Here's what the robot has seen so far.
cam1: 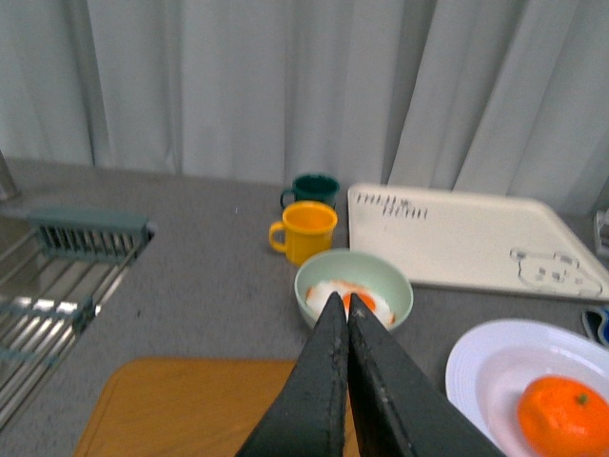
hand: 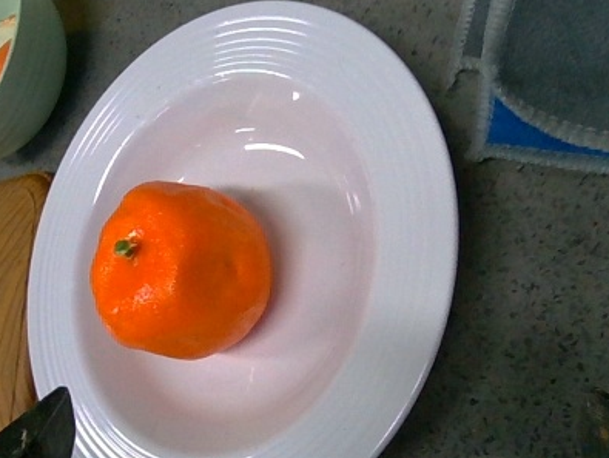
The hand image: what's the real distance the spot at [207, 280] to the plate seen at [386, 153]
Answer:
7.7cm.
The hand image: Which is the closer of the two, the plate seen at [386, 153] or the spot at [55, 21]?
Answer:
The plate seen at [386, 153].
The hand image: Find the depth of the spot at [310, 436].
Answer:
20.4cm.
